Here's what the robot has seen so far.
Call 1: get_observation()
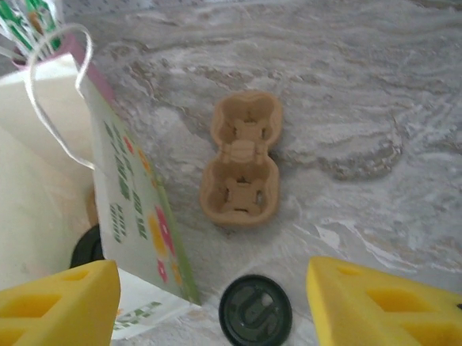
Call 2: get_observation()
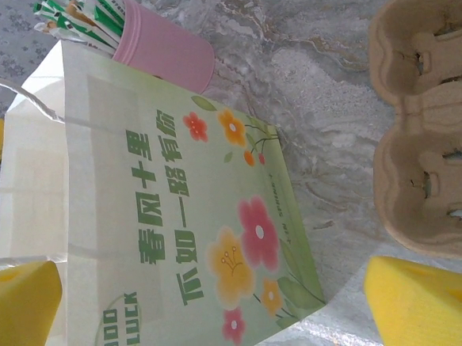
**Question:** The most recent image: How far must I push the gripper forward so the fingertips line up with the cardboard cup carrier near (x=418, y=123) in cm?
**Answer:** It's 15.9 cm.

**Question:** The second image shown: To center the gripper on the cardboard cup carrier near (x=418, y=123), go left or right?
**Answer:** From what I can see, right.

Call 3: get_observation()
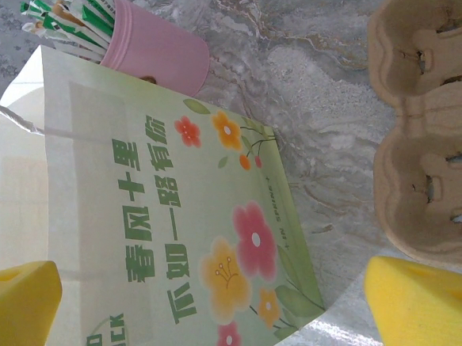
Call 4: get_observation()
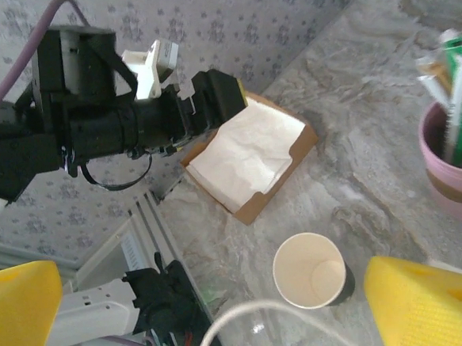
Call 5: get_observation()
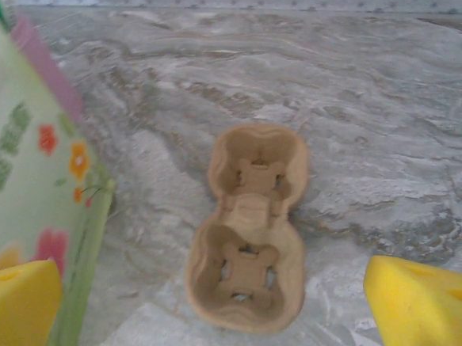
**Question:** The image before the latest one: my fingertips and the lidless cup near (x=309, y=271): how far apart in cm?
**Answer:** Looks like 41.4 cm.

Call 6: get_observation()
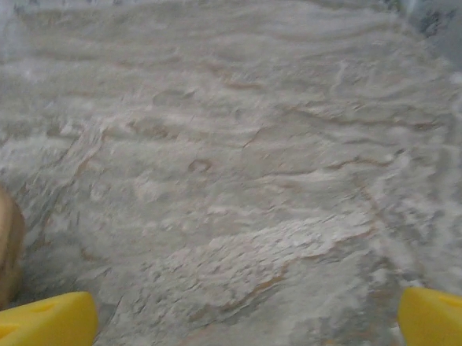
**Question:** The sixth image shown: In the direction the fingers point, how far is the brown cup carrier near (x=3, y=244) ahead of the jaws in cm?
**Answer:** Approximately 1.7 cm.

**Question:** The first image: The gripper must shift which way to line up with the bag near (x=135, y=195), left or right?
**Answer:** Going by the photo, left.

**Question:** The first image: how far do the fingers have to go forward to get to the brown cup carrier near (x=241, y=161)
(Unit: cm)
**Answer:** Estimated 32.2 cm.

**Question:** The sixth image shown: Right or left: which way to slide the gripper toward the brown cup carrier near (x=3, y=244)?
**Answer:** The brown cup carrier near (x=3, y=244)? left.

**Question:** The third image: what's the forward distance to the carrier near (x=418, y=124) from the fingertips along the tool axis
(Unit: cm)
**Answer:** Looks like 15.0 cm.

